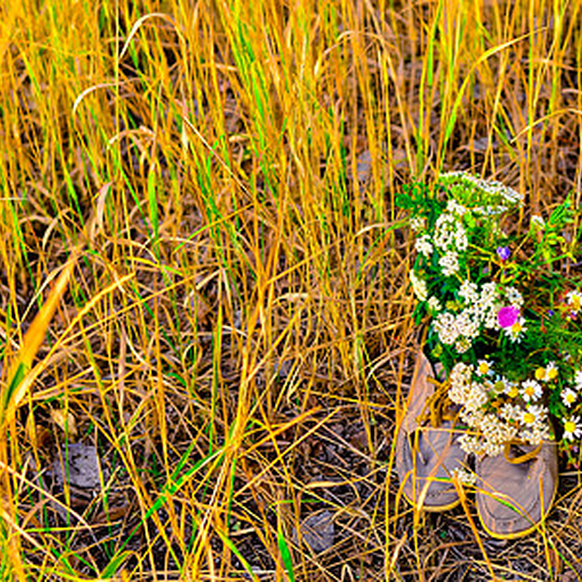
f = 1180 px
### the depth at the bouquet of wildflowers? Round it. Reply in plain English.
Its depth is about 1.4 metres.

### For this image, determine the depth of the point at x=291, y=478. Round it. Reply in plain English.
Approximately 1.5 metres.

### Checking: how far is the point at x=47, y=420 from my camera right now? Round it. Reply in plain English.
Maybe 1.6 metres.

### Work out how far the point at x=470, y=258 is from the camera's viewpoint. Round it. Reply in plain English.
Roughly 1.4 metres from the viewpoint.

### distance from the bouquet of wildflowers seen at x=503, y=313 to the point at x=47, y=420? Round it. Reply in plain English.
About 0.6 metres.

